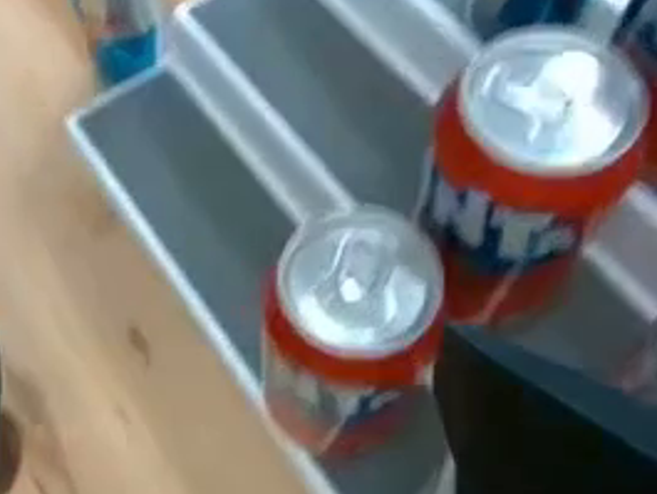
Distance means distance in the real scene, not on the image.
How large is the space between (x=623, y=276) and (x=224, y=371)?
19.3cm

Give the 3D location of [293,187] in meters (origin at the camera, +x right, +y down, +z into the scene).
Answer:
(-0.019, -0.030, 0.418)

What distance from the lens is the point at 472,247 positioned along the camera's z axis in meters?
0.295

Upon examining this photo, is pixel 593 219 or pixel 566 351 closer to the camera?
pixel 593 219

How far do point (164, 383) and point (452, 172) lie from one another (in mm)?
217

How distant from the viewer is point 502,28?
0.362 m

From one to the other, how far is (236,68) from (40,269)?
0.161 meters

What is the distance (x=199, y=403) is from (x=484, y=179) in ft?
0.711

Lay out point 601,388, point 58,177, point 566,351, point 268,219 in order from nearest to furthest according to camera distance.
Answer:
point 601,388 < point 566,351 < point 268,219 < point 58,177

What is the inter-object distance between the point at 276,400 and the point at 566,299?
0.132 meters

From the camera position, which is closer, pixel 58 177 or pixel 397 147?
pixel 397 147

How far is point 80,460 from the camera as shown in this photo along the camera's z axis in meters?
0.403

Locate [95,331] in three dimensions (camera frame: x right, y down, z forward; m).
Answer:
(-0.129, 0.047, 0.434)

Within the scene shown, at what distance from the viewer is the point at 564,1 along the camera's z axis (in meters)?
0.344

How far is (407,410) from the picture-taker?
1.154 feet

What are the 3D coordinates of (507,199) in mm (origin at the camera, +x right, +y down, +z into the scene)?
(53, -15, 266)

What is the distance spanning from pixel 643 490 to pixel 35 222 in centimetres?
43.8

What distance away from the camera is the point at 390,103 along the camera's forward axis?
413 millimetres

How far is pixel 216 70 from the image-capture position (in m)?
0.429

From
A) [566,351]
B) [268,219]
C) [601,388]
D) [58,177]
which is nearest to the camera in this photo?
[601,388]

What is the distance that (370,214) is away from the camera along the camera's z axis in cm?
29.0

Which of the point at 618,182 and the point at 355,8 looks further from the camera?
the point at 355,8

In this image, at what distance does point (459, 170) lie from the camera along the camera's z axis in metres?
0.271
